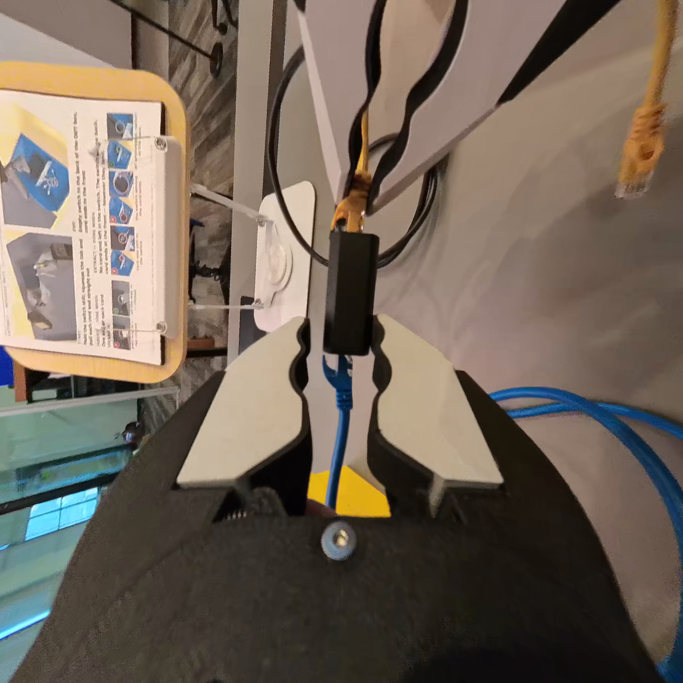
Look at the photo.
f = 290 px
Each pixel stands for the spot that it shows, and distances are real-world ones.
> How far is the point at (112, 309) away from the point at (543, 356)?
17.4 in
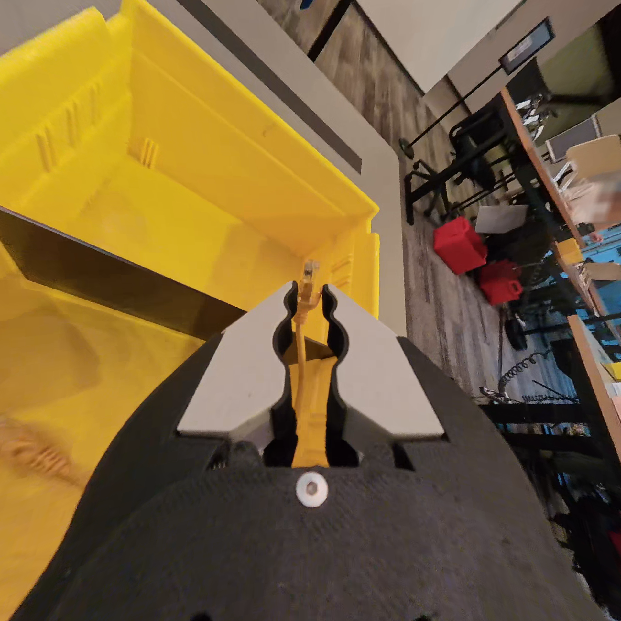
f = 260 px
> How far is the point at (31, 503) away from the point at (247, 377)?
6.2 in
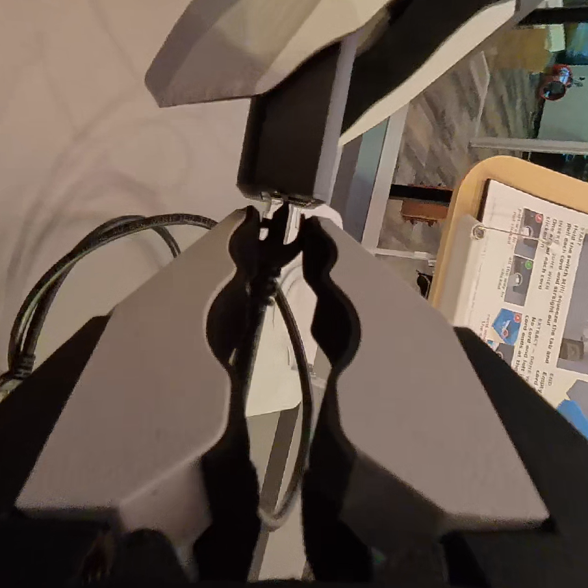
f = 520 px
> How far is the point at (284, 345) away from the point at (494, 411)?
18.6 in
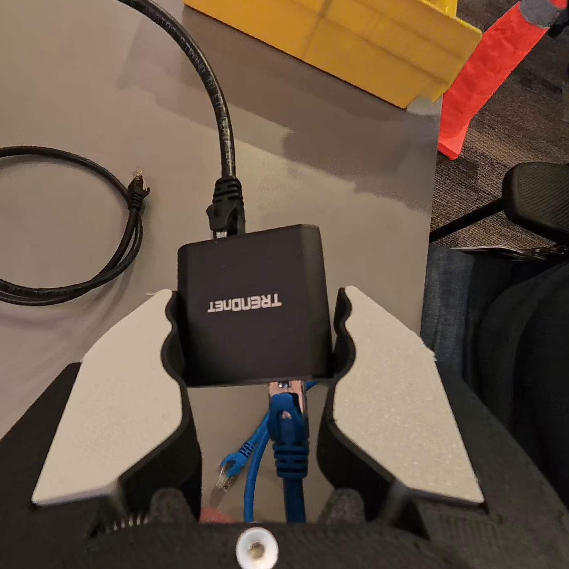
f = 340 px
> How far is the point at (339, 404) away from the point at (568, 116)?
97.3 in
